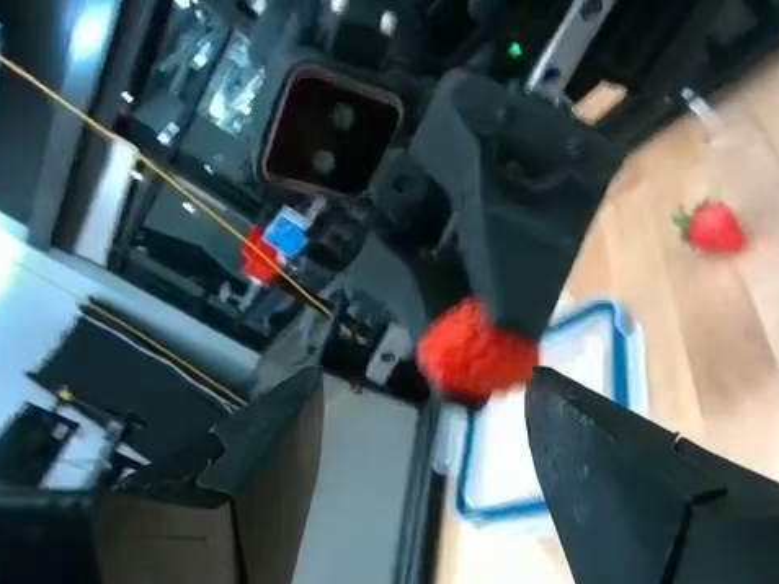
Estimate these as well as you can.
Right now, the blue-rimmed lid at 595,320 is 36 centimetres from the gripper tips.
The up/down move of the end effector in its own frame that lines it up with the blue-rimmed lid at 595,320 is 11 centimetres down.
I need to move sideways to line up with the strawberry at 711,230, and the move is 22 centimetres to the right.
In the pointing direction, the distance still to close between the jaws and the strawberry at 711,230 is 26 centimetres.
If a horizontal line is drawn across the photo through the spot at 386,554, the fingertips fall above it.
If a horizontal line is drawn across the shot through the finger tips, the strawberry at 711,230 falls above it.
